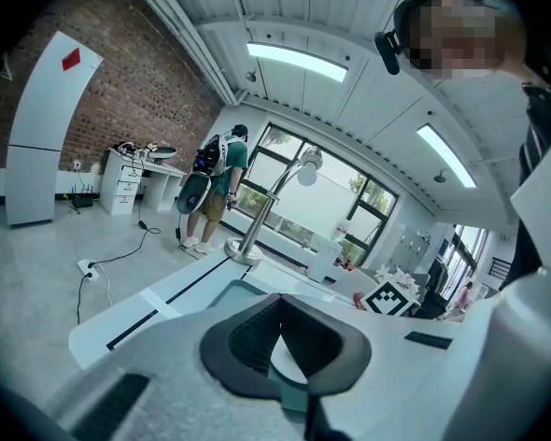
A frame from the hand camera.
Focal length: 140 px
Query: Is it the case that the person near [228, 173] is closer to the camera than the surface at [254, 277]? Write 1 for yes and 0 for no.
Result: 0
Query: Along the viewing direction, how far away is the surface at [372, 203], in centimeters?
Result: 289.0 cm from the camera.
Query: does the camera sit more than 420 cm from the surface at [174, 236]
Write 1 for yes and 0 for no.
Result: 0
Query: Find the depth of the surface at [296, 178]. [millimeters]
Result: I'd say 3044 mm.
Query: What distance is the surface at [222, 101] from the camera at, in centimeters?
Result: I'd estimate 263.5 cm.
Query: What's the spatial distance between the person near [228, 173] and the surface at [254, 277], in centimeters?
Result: It comes to 140.8 cm.
